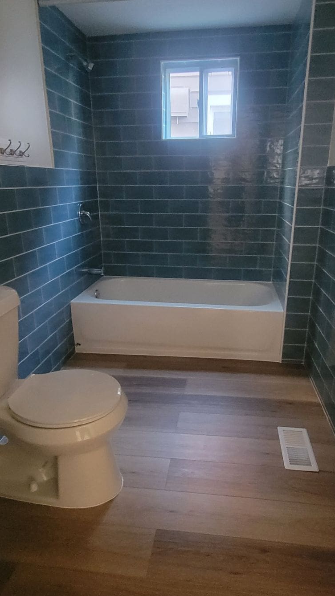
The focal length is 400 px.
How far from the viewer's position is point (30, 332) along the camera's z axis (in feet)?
7.65

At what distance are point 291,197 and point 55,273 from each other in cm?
163

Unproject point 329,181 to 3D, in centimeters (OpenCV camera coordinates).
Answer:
(92, -66, 228)

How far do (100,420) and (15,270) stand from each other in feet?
3.40

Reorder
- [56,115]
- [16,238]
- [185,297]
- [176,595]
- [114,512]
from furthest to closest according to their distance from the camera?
[185,297] → [56,115] → [16,238] → [114,512] → [176,595]

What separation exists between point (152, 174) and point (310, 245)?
4.96 feet

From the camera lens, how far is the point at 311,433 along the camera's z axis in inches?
80.4

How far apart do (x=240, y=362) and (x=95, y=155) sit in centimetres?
209

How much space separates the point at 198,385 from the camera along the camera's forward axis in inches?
99.1

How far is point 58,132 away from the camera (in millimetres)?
2640

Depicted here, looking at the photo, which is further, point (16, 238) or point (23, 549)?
point (16, 238)

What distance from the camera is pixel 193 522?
1.54 m

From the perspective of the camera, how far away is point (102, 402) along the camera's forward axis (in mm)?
1546

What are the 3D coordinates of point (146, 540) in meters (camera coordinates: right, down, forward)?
(-0.08, 0.91, 1.47)

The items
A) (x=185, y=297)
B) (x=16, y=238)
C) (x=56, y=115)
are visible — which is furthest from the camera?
(x=185, y=297)

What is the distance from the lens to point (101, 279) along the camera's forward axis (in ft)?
11.5

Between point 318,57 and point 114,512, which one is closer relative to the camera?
point 114,512

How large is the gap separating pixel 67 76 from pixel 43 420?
7.77 feet

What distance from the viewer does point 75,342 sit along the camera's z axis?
3.01 m

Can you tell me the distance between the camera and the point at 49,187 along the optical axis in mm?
2491

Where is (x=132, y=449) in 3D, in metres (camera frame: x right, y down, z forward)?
(-0.17, 0.74, 1.95)

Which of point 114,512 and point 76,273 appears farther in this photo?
point 76,273

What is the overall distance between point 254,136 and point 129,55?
1.15 meters
